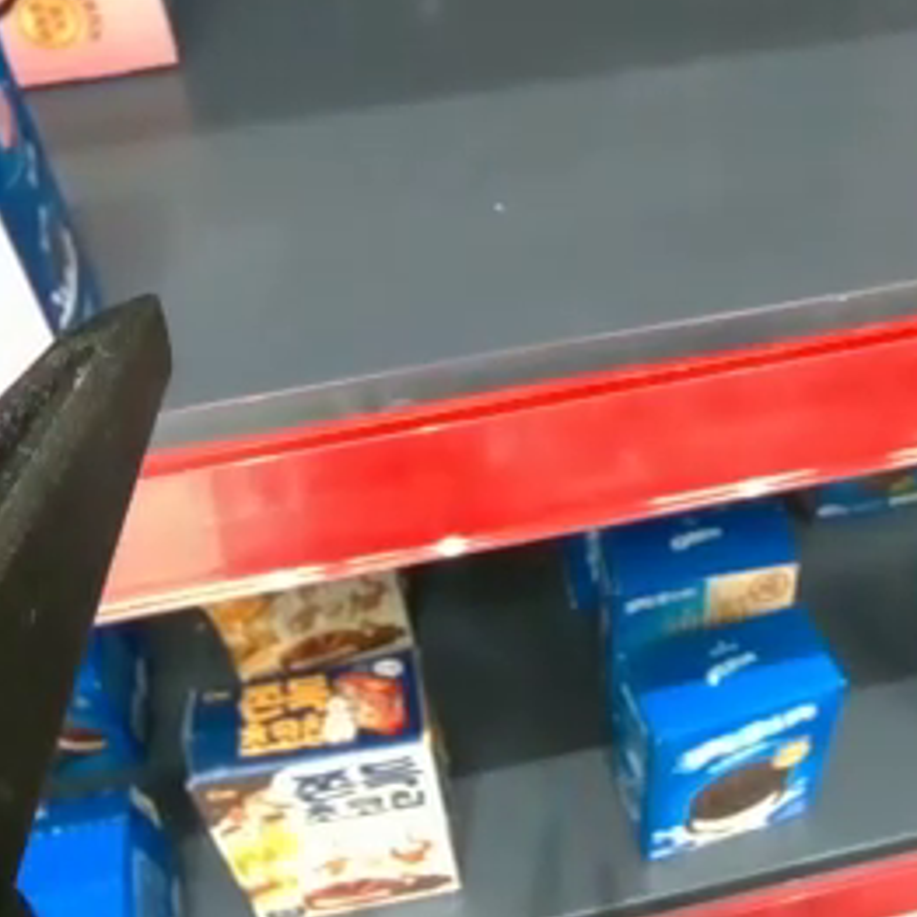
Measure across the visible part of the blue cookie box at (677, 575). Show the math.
Real span: about 9.4 cm
Edge pixels: (604, 593), (791, 547)
Span in pixels = sqrt((791 - 604)^2 + (593 - 547)^2) = 193 px
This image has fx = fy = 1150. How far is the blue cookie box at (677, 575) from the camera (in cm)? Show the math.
Depth = focal length * real span / span in pixels = 1150 * 9.4 / 193 = 56.0 cm
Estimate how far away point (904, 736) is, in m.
0.627
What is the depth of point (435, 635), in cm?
68.2
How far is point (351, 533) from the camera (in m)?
0.286
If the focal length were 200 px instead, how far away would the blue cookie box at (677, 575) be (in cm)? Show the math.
Depth = focal length * real span / span in pixels = 200 * 9.4 / 193 = 9.7 cm
